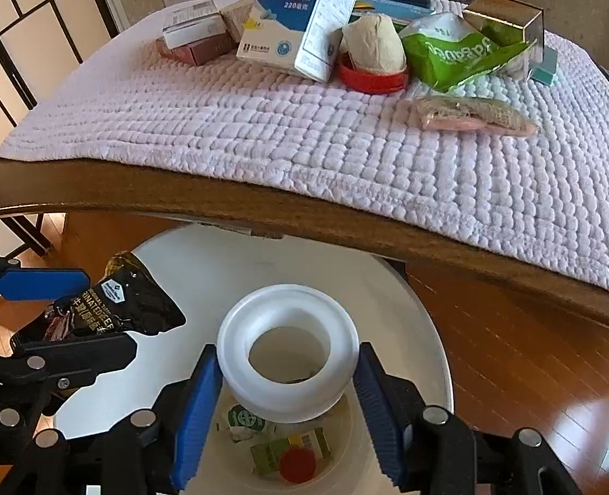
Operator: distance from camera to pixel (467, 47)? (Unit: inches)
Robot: Its depth is about 7.4 in.
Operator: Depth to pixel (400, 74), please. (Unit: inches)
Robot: I'd say 7.1 in.
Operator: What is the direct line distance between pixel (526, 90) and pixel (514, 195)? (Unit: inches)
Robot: I'd say 5.2 in.
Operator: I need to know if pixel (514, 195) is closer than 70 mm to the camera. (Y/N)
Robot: N
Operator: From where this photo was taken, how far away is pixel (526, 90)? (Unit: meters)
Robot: 0.199 m, roughly.
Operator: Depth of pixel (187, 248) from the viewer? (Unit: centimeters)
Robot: Roughly 24.7 cm.
